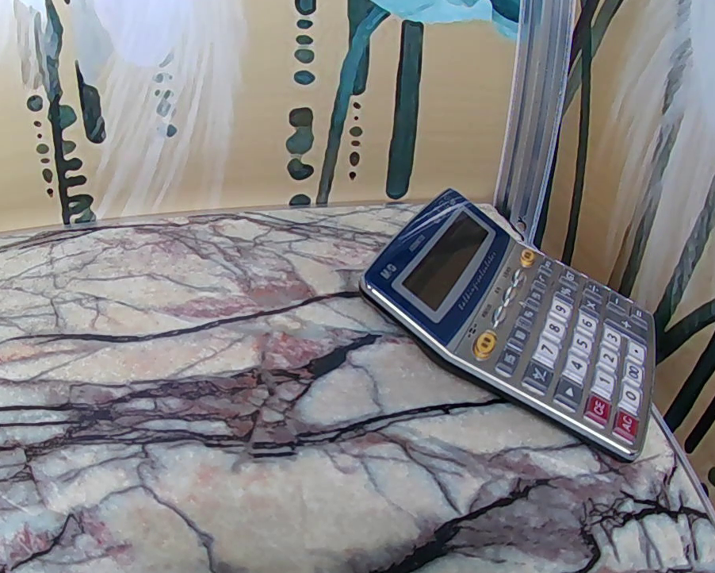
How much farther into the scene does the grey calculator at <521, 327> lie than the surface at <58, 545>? 11.3 centimeters behind.
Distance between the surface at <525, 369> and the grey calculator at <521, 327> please roughly 3.1 centimeters
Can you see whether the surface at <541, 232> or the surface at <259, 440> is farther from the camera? It's the surface at <541, 232>.
